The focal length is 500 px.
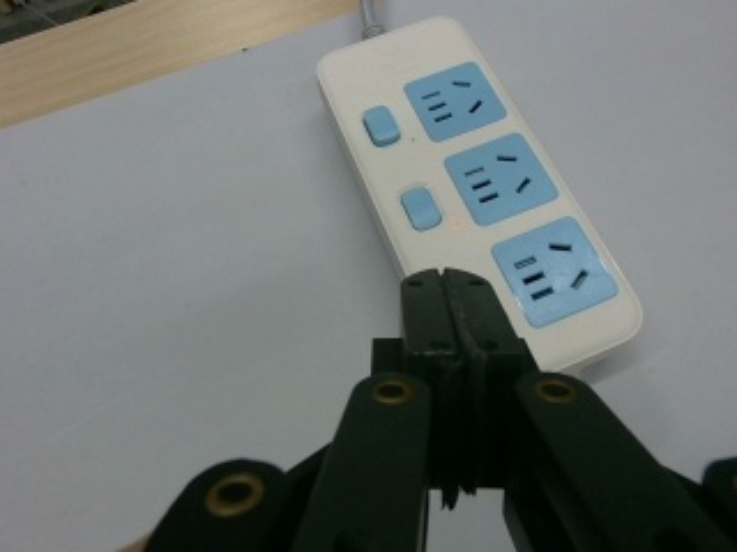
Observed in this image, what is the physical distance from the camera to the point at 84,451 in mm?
195

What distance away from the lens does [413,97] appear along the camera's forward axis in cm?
20.8

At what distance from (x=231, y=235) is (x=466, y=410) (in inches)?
6.68

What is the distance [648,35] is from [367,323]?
20.9cm

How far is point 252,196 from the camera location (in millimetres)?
233

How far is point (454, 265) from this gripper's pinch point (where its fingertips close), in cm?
6.8

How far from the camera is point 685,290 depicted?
0.19 m

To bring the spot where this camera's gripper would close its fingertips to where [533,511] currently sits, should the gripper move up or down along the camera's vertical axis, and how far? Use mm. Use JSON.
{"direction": "down", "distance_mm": 26}

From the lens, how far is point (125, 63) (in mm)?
307

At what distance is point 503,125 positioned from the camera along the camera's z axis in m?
0.20

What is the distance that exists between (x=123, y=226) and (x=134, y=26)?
0.538 ft

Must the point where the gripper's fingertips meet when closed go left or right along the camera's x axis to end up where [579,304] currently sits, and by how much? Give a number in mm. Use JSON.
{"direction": "right", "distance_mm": 54}

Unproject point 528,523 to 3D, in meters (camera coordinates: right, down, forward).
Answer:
(0.023, 0.035, 0.068)

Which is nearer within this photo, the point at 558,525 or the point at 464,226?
the point at 558,525

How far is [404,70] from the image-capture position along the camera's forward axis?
21.5 cm

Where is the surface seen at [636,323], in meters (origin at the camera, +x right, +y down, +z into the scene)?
(0.090, 0.016, 0.162)

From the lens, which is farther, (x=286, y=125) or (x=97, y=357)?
(x=286, y=125)

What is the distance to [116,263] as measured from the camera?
0.741ft

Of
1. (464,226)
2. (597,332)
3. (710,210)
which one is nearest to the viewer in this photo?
(597,332)

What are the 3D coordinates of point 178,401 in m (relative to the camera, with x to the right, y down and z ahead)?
(-0.073, 0.049, 0.198)

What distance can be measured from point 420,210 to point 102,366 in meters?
0.14

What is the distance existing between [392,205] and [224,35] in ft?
0.64

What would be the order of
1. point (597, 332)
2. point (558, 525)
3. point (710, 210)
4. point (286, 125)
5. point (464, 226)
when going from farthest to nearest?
point (286, 125)
point (710, 210)
point (464, 226)
point (597, 332)
point (558, 525)

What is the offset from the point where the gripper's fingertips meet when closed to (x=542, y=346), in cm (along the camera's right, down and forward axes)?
(4.0, 1.7, 5.1)

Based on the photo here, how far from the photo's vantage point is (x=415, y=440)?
6.1 centimetres

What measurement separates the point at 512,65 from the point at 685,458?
0.19 meters

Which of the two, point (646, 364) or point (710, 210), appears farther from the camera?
point (710, 210)
